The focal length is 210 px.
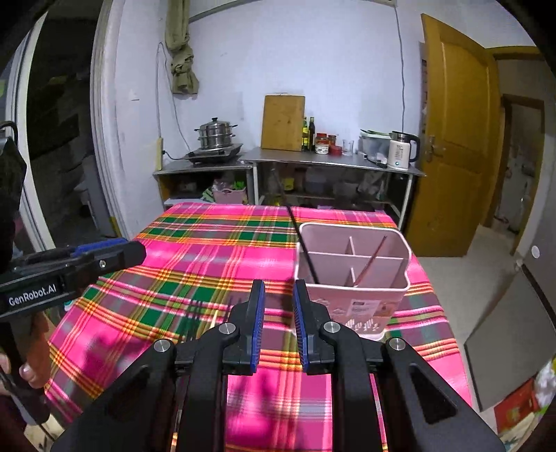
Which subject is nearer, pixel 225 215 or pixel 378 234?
pixel 378 234

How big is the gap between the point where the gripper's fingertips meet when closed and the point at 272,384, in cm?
18.2

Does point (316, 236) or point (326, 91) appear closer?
point (316, 236)

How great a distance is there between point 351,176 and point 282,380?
60.02 inches

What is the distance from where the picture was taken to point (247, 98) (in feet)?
4.695

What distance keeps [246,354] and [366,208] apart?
1.502m

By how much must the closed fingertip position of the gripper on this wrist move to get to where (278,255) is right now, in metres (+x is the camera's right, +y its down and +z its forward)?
(0.002, 0.010, 0.329)

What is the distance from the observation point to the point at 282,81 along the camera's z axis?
1331 mm

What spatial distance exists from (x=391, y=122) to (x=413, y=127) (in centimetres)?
20.3

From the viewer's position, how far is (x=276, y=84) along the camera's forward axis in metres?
1.347

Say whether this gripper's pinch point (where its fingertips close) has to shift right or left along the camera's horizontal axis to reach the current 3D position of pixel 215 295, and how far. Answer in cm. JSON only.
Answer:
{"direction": "left", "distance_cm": 11.1}

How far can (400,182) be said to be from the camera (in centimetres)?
140.6

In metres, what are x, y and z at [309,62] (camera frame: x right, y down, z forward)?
(0.243, -1.288, 1.220)

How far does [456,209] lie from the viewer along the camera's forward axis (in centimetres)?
124.9

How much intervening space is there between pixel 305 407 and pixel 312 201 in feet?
5.059

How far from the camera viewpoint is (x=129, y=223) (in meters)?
1.206

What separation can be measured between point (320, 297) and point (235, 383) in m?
0.159

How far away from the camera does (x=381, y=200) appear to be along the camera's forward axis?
1.529 metres

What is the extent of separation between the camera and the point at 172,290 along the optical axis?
367 mm

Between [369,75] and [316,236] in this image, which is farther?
[369,75]

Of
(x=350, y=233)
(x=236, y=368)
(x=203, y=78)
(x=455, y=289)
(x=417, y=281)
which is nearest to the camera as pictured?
(x=236, y=368)

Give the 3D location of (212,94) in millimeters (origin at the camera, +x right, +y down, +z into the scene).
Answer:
(-526, -1135, 1425)

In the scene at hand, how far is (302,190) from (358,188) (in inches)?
16.92

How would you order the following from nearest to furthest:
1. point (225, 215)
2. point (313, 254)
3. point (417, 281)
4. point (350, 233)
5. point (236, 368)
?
point (236, 368) < point (313, 254) < point (350, 233) < point (417, 281) < point (225, 215)

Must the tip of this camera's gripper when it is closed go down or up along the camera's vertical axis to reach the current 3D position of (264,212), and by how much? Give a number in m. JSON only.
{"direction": "up", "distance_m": 0.102}

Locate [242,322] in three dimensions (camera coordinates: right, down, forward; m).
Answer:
(-0.014, 0.037, 0.082)

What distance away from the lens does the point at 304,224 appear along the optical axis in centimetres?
29.6
